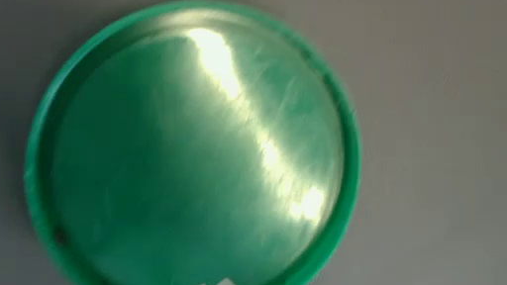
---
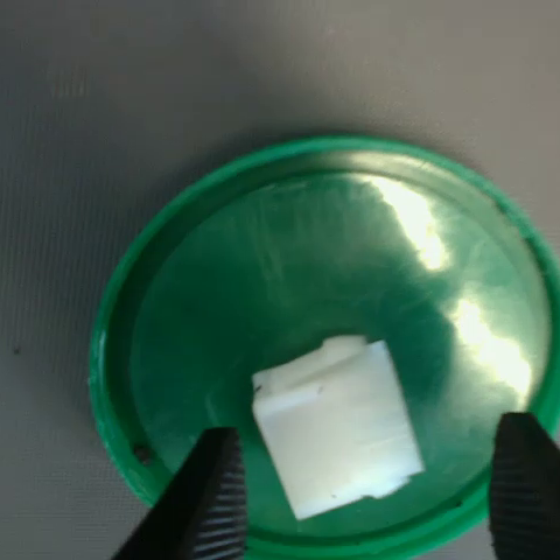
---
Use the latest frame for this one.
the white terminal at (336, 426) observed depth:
12.6 centimeters
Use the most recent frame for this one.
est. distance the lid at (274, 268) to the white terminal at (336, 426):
3.0 centimeters
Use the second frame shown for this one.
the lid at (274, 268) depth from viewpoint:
12.4 centimeters
